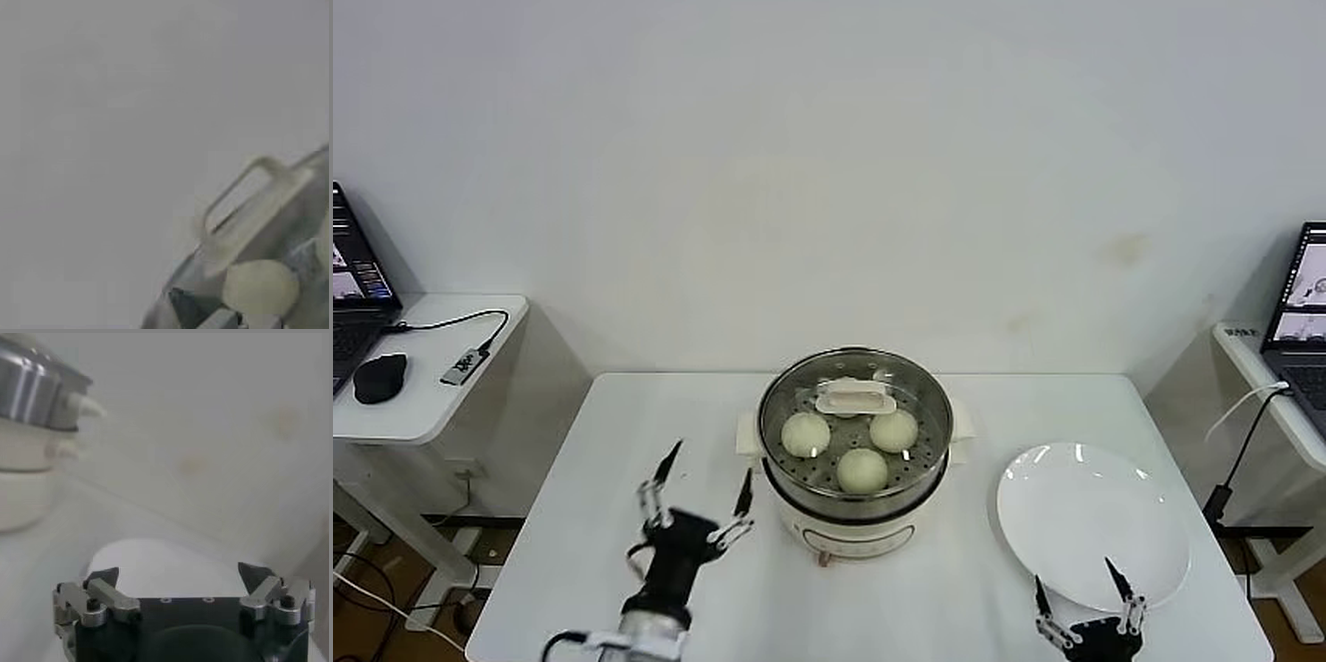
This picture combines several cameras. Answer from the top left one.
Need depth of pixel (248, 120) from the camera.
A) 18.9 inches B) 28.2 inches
B) 28.2 inches
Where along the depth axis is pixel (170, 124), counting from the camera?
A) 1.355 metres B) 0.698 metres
B) 0.698 metres
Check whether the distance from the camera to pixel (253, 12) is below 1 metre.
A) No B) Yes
B) Yes
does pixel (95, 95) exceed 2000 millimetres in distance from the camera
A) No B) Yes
A) No
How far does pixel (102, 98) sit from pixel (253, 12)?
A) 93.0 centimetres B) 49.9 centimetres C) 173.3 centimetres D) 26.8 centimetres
D) 26.8 centimetres
